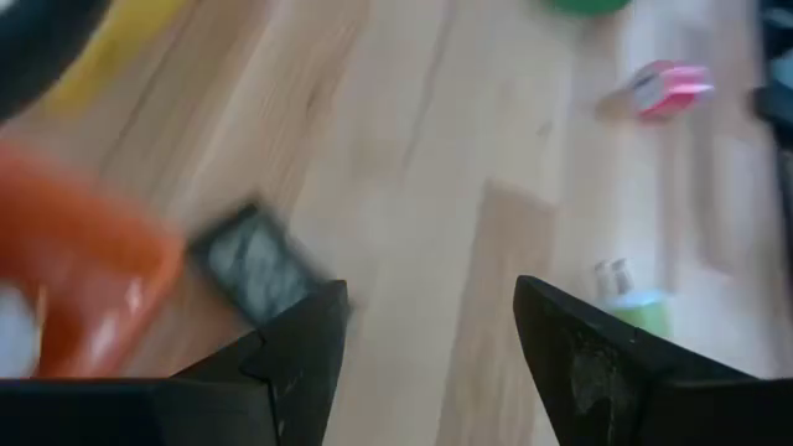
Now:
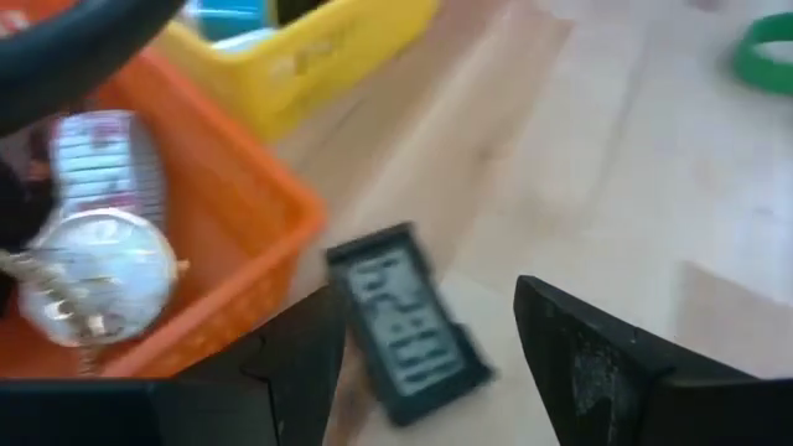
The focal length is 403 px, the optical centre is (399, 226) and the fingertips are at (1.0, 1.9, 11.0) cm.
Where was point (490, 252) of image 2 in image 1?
[332, 197]
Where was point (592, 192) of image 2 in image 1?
[414, 127]
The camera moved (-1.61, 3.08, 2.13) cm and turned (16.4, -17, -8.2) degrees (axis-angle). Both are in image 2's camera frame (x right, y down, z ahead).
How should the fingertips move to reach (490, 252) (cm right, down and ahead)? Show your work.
Match in image 1: (332, 197)
Lens distortion: small
Without the rotation = (332, 197) rotated by (-16.4, 17, 8.2) degrees = (449, 313)
Parallax in y = 313 - 252 = 61 px
Pixels from centre = 313 - 226 = 87 px
Depth = (focal length * move down - pixels from centre * move ahead) / parallax = (403 * 3.08 - 87 * 2.13) / 61 = (1241.24 - 185.31) / 61 = 1055.93 / 61 = 17.3 cm
Right of the camera = (x - centre x) * depth / focal length = (490 - 399) * 17.3 / 403 = 3.9 cm
Down from the camera = (y - centre y) * depth / focal length = (252 - 226) * 17.3 / 403 = 1.1 cm
Offset = (right, down, depth) - fingertips = (3.9, 1.1, 17.3) - (1.0, 1.9, 11.0) = (2.9, -0.8, 6.3) cm
Between the fingers? no
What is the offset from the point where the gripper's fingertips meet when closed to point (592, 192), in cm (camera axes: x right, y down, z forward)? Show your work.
Match in image 1: (414, 127)
Lens distortion: small
Without the rotation = (414, 127) rotated by (-16.4, 17, 8.2) degrees = (543, 255)
Parallax in y = 255 - 192 = 63 px
Pixels from centre = 255 - 226 = 29 px
Depth = (focal length * move down - pixels from centre * move ahead) / parallax = (403 * 3.08 - 29 * 2.13) / 63 = (1241.24 - 61.77) / 63 = 1179.47 / 63 = 18.7 cm
Right of the camera = (x - centre x) * depth / focal length = (592 - 399) * 18.7 / 403 = 9.0 cm
Down from the camera = (y - centre y) * depth / focal length = (192 - 226) * 18.7 / 403 = -1.6 cm
Offset = (right, down, depth) - fingertips = (9.0, -1.6, 18.7) - (1.0, 1.9, 11.0) = (8.0, -3.5, 7.7) cm
Between the fingers? no
